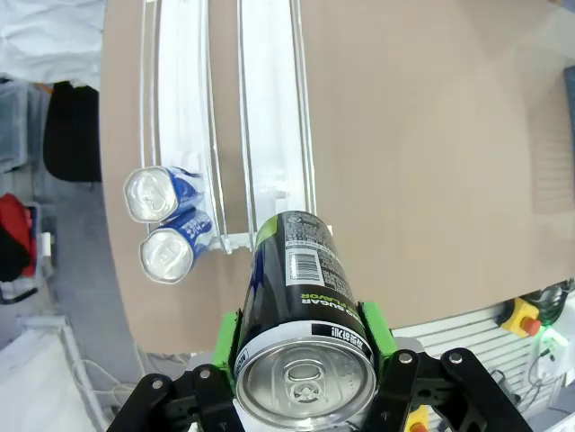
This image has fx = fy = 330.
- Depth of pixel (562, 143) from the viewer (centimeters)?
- Approximately 44.4 cm
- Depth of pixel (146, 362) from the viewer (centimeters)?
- Approximately 136.0 cm
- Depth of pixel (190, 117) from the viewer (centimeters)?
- Approximately 39.3 cm
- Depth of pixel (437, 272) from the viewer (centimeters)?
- Approximately 45.3 cm
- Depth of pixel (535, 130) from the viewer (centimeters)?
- Approximately 43.6 cm
